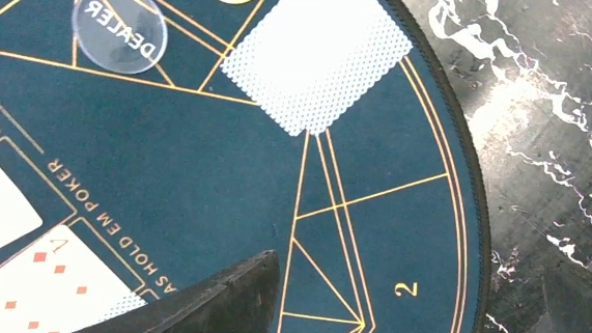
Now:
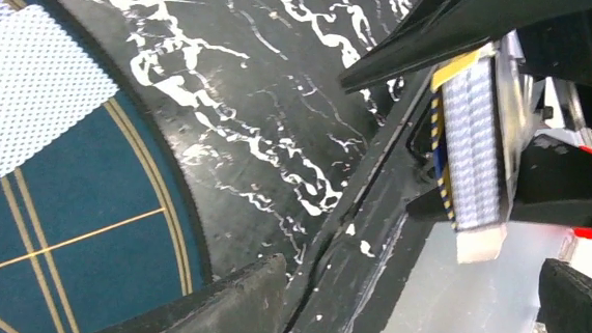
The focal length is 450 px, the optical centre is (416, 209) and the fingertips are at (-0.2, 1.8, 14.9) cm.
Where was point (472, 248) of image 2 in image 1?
out of view
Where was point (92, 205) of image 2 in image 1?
[383, 166]
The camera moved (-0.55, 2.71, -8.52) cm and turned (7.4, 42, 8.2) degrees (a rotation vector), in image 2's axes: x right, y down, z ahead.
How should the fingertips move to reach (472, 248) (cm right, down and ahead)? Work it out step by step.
Match in image 1: out of view, so can't triangulate
Depth: about 16.5 cm
Right of the camera = (x - centre x) * depth / focal length = (472 - 416) * 16.5 / 450 = 2.1 cm
Down from the camera = (y - centre y) * depth / focal length = (248 - 209) * 16.5 / 450 = 1.4 cm
From the fingertips = (right, down, depth) - fingertips = (2.1, 1.4, 16.5) - (-0.2, 1.8, 14.9) = (2.3, -0.4, 1.6) cm
Between the fingers? maybe
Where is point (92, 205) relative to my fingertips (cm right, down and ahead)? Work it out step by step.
Match in image 1: (383, 166)
Lens distortion: small
Corrected for the turn = (383, 166) rotated by (-7.4, -42, -8.2) degrees = (-56, 261)
Parallax in x = -56 - 92 = -148 px
Pixels from centre = -56 - 416 = -472 px
Depth = (focal length * move right - pixels from centre * move ahead) / parallax = (450 * (-0.55) - (-472) * (-8.52)) / (-148) = (-247.5 - 4021.44) / (-148) = -4268.94 / (-148) = 28.8 cm
Right of the camera: about -21.0 cm
Down from the camera: about -0.3 cm
From the fingertips = (right, down, depth) - fingertips = (-21.0, -0.3, 28.8) - (-0.2, 1.8, 14.9) = (-20.8, -2.1, 13.9) cm
Between the fingers? no
